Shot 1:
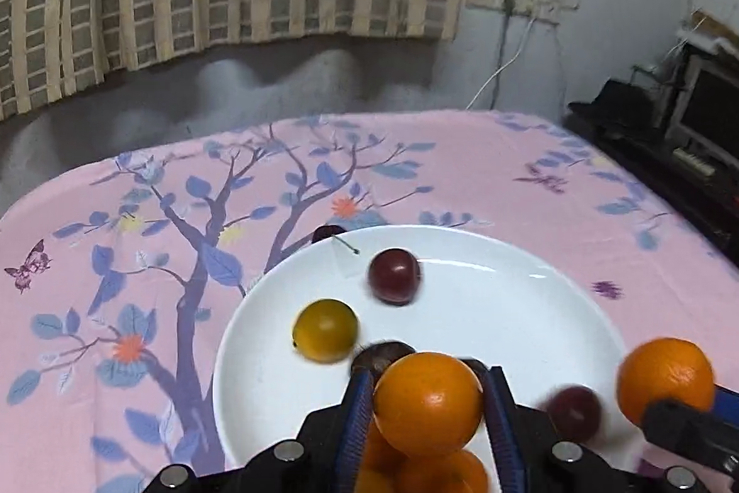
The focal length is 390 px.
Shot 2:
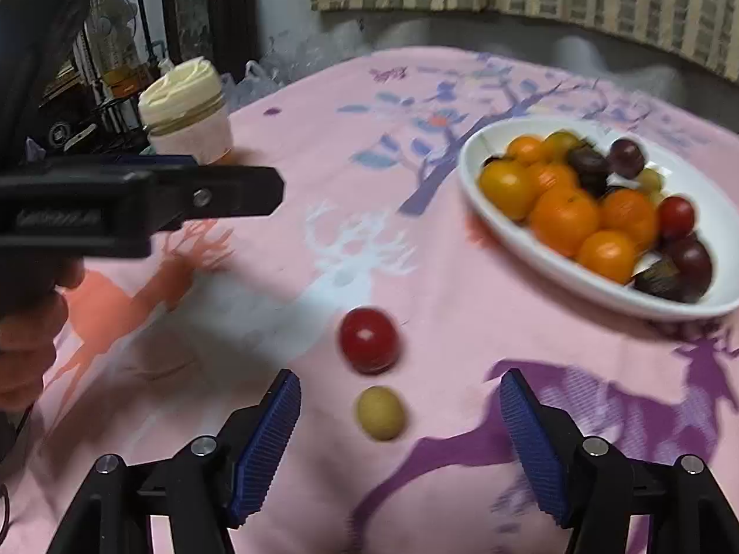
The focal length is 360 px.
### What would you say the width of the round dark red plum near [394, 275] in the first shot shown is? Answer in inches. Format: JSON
{"result_in": 1.5}

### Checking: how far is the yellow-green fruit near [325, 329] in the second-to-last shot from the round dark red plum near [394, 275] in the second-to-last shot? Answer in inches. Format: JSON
{"result_in": 2.6}

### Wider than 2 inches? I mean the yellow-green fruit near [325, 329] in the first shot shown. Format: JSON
{"result": false}

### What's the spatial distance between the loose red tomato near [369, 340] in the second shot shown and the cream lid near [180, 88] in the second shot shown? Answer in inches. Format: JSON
{"result_in": 10.1}

